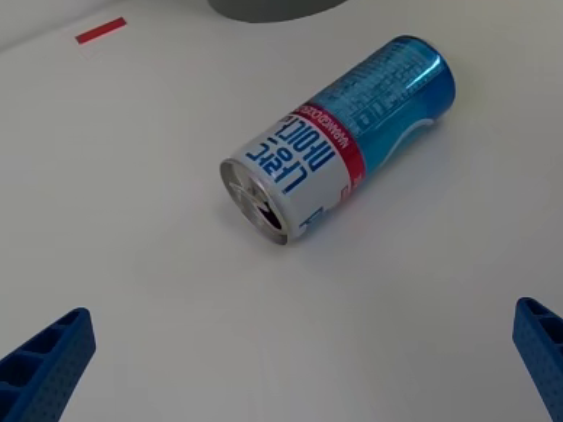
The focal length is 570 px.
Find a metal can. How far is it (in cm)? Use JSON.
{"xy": [288, 179], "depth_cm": 26.4}
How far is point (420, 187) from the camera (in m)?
0.31
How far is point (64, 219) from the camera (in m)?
0.34
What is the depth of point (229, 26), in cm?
47.1
